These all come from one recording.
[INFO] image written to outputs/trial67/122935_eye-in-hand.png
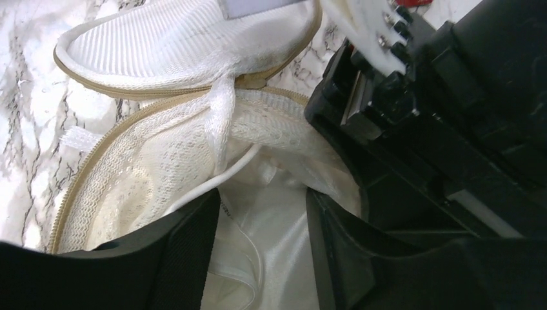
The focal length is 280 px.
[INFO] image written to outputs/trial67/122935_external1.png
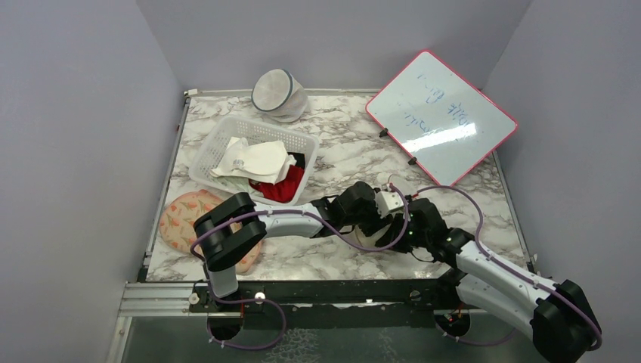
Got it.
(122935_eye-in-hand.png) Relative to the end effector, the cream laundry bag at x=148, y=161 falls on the left.
